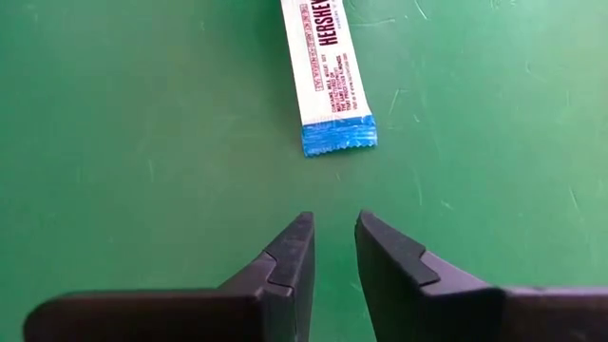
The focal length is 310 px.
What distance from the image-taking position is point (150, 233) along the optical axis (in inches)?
5.26

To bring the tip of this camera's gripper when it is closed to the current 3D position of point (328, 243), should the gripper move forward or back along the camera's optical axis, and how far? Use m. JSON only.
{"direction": "forward", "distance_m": 0.022}

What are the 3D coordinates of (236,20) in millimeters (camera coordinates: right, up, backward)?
(-37, 76, -153)

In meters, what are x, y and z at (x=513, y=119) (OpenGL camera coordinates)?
(0.093, 0.024, -0.140)

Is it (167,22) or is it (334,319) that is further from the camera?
(167,22)

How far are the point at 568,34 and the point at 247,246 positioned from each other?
18.1 centimetres

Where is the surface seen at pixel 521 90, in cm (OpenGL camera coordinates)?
(9.9, 3.8, -14.3)

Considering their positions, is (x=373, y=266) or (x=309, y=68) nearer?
(x=373, y=266)

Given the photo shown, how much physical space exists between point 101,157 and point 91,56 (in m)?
0.053

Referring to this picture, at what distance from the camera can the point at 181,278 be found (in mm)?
130

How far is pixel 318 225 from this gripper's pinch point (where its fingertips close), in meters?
0.025

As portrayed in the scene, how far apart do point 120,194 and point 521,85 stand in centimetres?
19.1

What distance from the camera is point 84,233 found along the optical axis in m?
0.134

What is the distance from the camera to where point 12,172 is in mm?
141

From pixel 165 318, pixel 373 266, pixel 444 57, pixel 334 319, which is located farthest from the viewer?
pixel 444 57

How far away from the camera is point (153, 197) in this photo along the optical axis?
0.137 m

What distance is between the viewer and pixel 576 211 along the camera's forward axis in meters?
0.131

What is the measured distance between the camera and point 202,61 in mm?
149

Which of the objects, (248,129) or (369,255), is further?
(248,129)

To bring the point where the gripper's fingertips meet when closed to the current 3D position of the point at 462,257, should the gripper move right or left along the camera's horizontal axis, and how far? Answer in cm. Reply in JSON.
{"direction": "right", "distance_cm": 5.3}

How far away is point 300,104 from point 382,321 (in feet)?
0.302

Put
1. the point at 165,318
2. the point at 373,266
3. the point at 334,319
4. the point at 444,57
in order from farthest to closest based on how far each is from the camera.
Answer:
1. the point at 444,57
2. the point at 334,319
3. the point at 373,266
4. the point at 165,318

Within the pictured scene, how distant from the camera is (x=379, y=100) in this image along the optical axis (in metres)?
0.143

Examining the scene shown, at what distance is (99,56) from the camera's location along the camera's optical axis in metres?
0.151

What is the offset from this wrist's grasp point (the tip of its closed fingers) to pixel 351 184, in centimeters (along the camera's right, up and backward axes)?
(0.8, 1.3, -2.7)

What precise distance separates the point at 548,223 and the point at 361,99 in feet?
0.316

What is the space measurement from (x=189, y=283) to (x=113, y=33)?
0.129 meters
